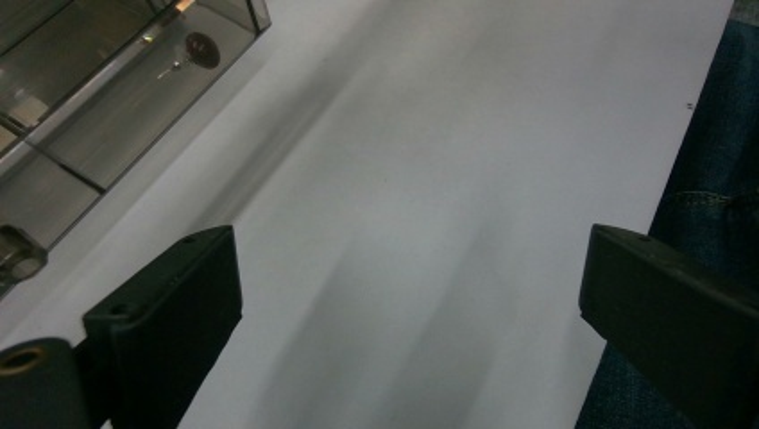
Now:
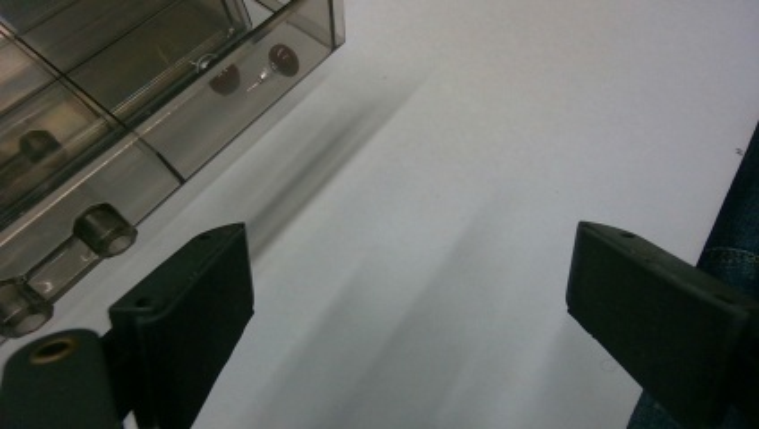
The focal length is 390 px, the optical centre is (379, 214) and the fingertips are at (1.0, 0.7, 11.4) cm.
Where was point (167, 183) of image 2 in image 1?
[83, 195]
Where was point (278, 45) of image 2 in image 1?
[193, 34]
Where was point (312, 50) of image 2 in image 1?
[233, 36]
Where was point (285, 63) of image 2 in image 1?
[202, 53]
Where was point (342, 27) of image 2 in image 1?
[264, 8]
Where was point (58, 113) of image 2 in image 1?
out of view
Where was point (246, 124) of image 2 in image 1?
[169, 121]
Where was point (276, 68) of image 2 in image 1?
[192, 60]
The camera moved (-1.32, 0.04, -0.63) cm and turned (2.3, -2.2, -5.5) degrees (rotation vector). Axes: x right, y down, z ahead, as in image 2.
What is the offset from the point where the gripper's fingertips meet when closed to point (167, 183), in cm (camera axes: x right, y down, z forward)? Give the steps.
Same point in image 1: (83, 195)
Lens distortion: small
Corrected for the turn = (83, 195) rotated by (-2.3, 2.2, 5.5) degrees = (109, 184)
Disparity in x = 109 - 167 = -58 px
Pixels from centre = 109 - 379 = -270 px
Depth = (focal length · move right - pixels from centre · move ahead) / disparity = (390 · (-1.32) - (-270) · (-0.63)) / (-58) = (-514.8 - 170.1) / (-58) = -684.9 / (-58) = 11.8 cm
Right of the camera = (x - centre x) · depth / focal length = (167 - 379) · 11.8 / 390 = -6.4 cm
Down from the camera = (y - centre y) · depth / focal length = (183 - 214) · 11.8 / 390 = -0.9 cm
Offset = (right, down, depth) - fingertips = (-6.4, -0.9, 11.8) - (1.0, 0.7, 11.4) = (-7.4, -1.6, 0.4) cm
Would the fingertips close on that exact spot? no
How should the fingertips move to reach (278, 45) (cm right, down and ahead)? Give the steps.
Same point in image 1: (193, 34)
Lens distortion: small
Corrected for the turn = (193, 34) rotated by (-2.3, 2.2, 5.5) degrees = (231, 40)
Disparity in x = 231 - 278 = -47 px
Pixels from centre = 231 - 379 = -148 px
Depth = (focal length · move right - pixels from centre · move ahead) / disparity = (390 · (-1.32) - (-148) · (-0.63)) / (-47) = (-514.8 - 93.24) / (-47) = -608.04 / (-47) = 12.9 cm
Right of the camera = (x - centre x) · depth / focal length = (278 - 379) · 12.9 / 390 = -3.3 cm
Down from the camera = (y - centre y) · depth / focal length = (45 - 214) · 12.9 / 390 = -5.6 cm
Offset = (right, down, depth) - fingertips = (-3.3, -5.6, 12.9) - (1.0, 0.7, 11.4) = (-4.3, -6.3, 1.5) cm
Would the fingertips close on that exact spot? no
